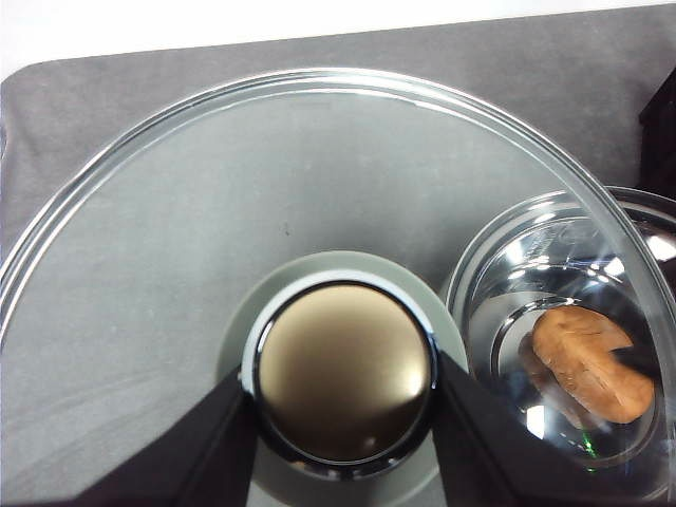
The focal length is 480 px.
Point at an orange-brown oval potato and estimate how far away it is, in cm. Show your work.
Pixel: (576, 338)
Endpoints: (566, 390), (623, 333)
Size in the image = sqrt((623 - 566)^2 + (390 - 333)^2) = 81 px
Real size: about 5.9 cm
Depth = focal length * real size / size in the image = 480 * 5.9 / 81 = 35.0 cm
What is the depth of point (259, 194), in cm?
53.7
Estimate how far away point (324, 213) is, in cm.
52.3
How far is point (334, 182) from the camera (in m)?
0.542
